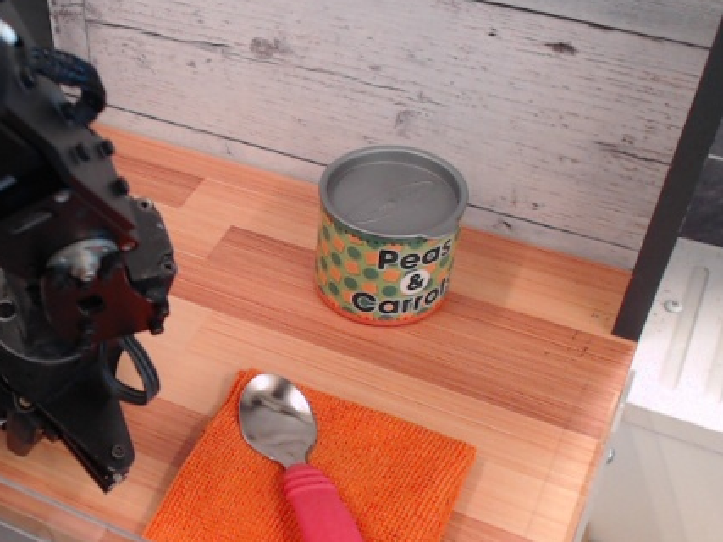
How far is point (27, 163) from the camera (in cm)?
23.2
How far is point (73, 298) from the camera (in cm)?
28.2
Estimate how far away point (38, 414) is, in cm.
38.1
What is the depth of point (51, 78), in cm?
25.1
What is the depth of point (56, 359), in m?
0.328
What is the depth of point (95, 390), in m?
0.375
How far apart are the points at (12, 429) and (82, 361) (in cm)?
5.6
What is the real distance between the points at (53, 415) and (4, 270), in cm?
11.4
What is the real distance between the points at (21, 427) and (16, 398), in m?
0.035
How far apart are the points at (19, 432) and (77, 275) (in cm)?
14.1
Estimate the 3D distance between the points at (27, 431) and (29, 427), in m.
0.003
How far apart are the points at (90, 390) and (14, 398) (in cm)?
5.8
